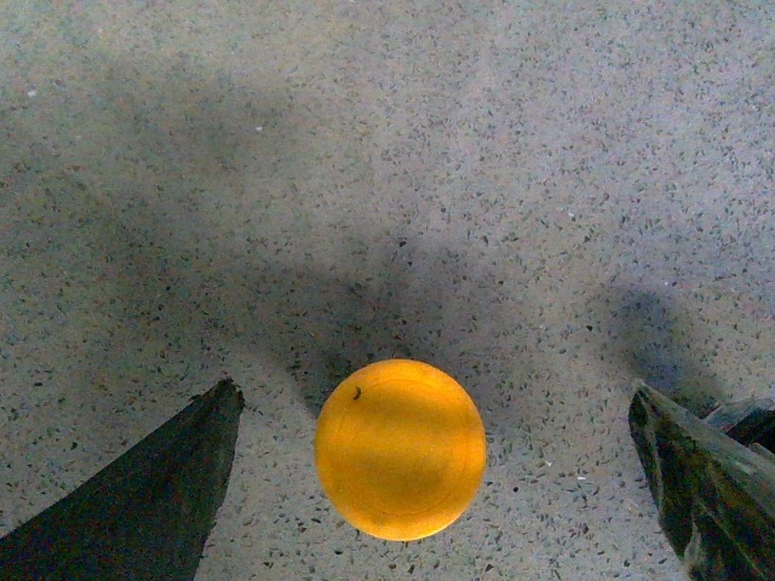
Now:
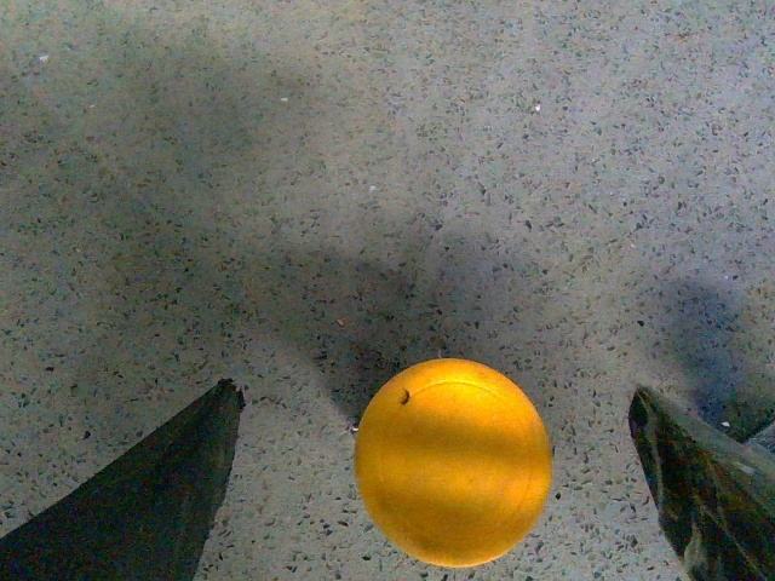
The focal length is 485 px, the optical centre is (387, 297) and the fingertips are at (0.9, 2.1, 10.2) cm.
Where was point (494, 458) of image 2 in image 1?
[435, 443]
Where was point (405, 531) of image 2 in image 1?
[357, 510]
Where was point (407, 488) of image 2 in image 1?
[360, 472]
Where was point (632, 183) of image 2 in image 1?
[580, 199]
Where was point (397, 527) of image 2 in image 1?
[351, 506]
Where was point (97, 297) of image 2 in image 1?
[83, 315]
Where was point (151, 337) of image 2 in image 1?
[135, 351]
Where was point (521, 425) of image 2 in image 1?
[458, 414]
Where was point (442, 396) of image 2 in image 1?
[389, 392]
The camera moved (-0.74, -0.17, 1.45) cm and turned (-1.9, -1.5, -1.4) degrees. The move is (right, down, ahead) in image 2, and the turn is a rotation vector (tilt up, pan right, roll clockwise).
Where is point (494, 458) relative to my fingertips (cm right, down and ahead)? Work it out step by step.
In image 1: (435, 443)
Lens distortion: small
Corrected for the turn = (435, 443) rotated by (1.9, 1.5, 1.4) degrees = (444, 427)
Shift in x = 444 - 494 = -50 px
Pixels from centre = 444 - 387 = 57 px
Depth = (focal length × move right - pixels from centre × move ahead) / shift = (485 × (-0.74) - 57 × 1.45) / (-50) = (-358.9 - 82.65) / (-50) = -441.55 / (-50) = 8.8 cm
Right of the camera = (x - centre x) × depth / focal length = (494 - 387) × 8.8 / 485 = 1.9 cm
Down from the camera = (y - centre y) × depth / focal length = (458 - 297) × 8.8 / 485 = 2.9 cm
Offset = (right, down, depth) - fingertips = (1.9, 2.9, 8.8) - (0.9, 2.1, 10.2) = (1.0, 0.8, -1.4) cm
Is that point where the fingertips would close? yes
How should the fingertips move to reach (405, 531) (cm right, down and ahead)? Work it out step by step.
In image 1: (357, 510)
Lens distortion: small
Corrected for the turn = (357, 510) rotated by (1.9, 1.5, 1.4) degrees = (365, 490)
Shift in y = 490 - 531 = -41 px
Pixels from centre = 490 - 297 = 193 px
Depth = (focal length × move down - pixels from centre × move ahead) / shift = (485 × (-0.17) - 193 × 1.45) / (-41) = (-82.45 - 279.85) / (-41) = -362.3 / (-41) = 8.8 cm
Right of the camera = (x - centre x) × depth / focal length = (405 - 387) × 8.8 / 485 = 0.3 cm
Down from the camera = (y - centre y) × depth / focal length = (531 - 297) × 8.8 / 485 = 4.2 cm
Offset = (right, down, depth) - fingertips = (0.3, 4.2, 8.8) - (0.9, 2.1, 10.2) = (-0.6, 2.1, -1.4) cm
Is that point where the fingertips would close? maybe
